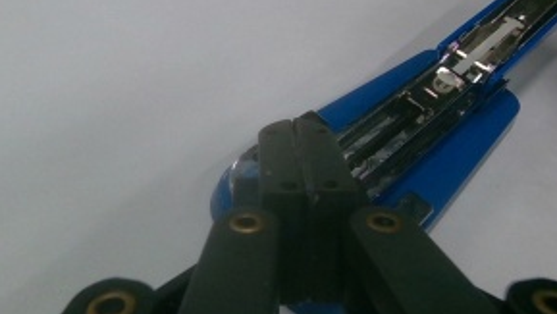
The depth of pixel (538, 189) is 0.17m.
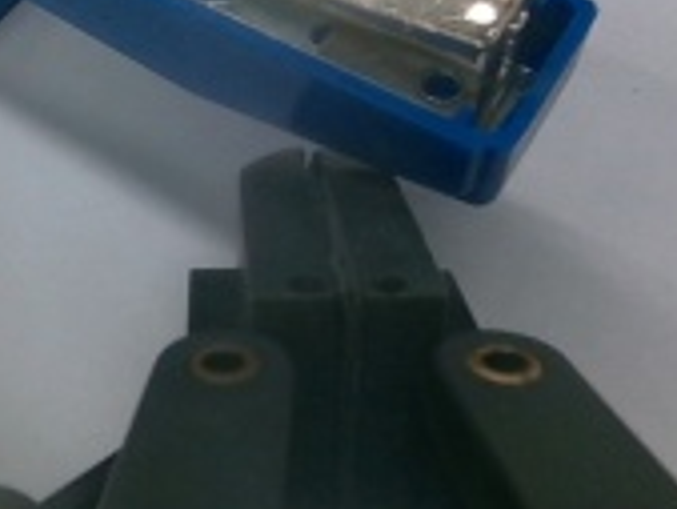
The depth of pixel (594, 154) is 0.13m.
